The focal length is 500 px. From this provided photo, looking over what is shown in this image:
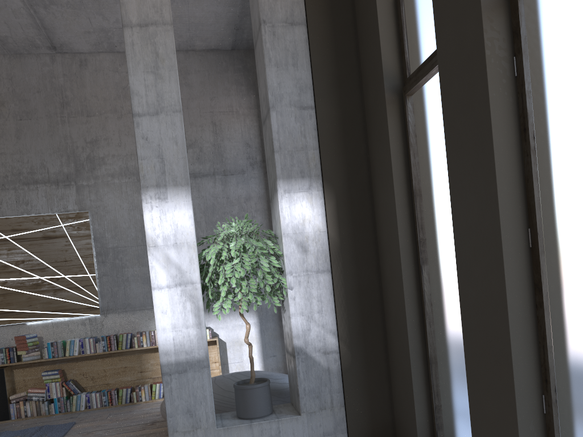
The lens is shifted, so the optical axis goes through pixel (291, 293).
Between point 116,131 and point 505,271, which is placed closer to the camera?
point 505,271

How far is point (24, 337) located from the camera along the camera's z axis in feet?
22.3

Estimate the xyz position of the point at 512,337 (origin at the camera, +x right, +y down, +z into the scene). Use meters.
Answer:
(1.19, 0.24, 2.69)

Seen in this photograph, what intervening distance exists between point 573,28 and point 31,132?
277 inches

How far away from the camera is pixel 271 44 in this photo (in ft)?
14.1

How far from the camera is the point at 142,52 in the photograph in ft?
13.5

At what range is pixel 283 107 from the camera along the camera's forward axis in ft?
14.2

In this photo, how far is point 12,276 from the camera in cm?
705

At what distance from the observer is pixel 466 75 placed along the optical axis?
283 centimetres

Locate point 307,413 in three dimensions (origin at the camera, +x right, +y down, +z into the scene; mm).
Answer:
(144, 1065, 4418)

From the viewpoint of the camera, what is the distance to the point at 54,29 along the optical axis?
6542 millimetres

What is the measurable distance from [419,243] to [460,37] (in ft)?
5.10

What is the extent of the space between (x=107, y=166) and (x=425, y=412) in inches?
226

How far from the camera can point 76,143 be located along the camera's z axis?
7231 millimetres

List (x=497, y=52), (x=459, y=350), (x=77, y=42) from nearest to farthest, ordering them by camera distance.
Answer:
1. (x=497, y=52)
2. (x=459, y=350)
3. (x=77, y=42)

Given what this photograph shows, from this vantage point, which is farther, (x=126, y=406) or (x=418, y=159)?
(x=126, y=406)

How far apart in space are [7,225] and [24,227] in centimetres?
22

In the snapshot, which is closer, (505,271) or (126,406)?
(505,271)

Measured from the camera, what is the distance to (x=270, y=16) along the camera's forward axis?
14.1 feet

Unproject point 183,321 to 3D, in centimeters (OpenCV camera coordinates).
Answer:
(-91, 23, 422)

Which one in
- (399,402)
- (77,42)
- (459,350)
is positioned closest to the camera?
(459,350)

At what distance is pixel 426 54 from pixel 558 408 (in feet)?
8.56

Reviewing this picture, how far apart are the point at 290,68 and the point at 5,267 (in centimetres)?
508
